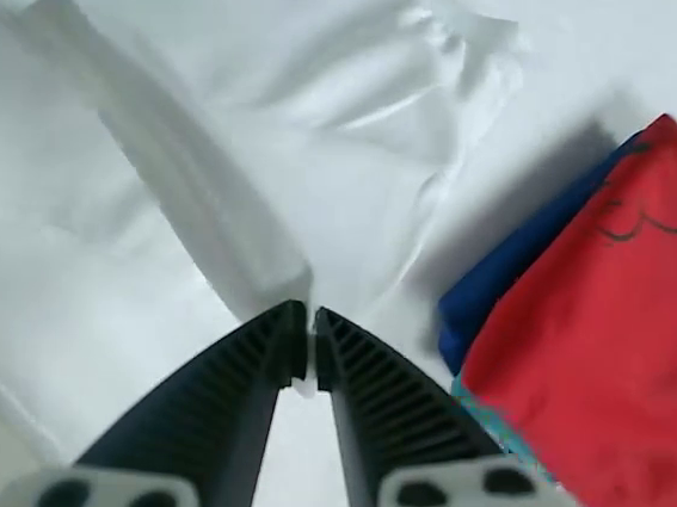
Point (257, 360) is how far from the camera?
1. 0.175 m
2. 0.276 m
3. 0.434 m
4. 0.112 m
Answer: 4
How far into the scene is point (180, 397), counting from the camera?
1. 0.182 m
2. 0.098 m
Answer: 2
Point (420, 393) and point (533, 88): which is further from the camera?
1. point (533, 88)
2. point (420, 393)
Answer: 1
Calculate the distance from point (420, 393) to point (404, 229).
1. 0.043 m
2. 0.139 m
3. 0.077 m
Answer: 2
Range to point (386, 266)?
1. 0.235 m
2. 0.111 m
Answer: 1
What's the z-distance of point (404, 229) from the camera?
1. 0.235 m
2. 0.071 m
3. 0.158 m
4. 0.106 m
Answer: 1
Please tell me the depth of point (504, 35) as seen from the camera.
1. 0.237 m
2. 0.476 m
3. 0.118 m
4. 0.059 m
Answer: 1
